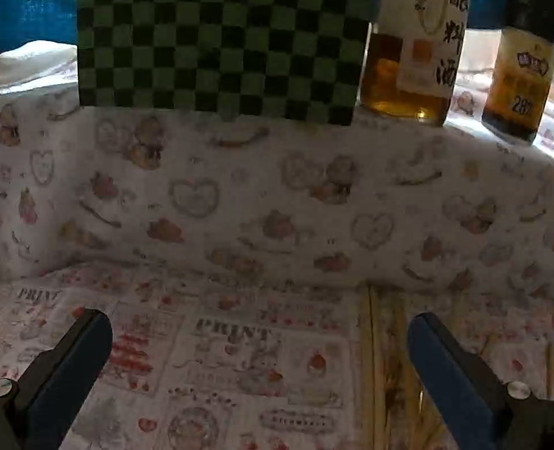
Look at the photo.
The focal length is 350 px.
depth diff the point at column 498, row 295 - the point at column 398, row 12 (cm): 11.2
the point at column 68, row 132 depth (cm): 21.8
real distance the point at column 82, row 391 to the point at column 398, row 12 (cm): 26.0
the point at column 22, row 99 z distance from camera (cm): 21.1
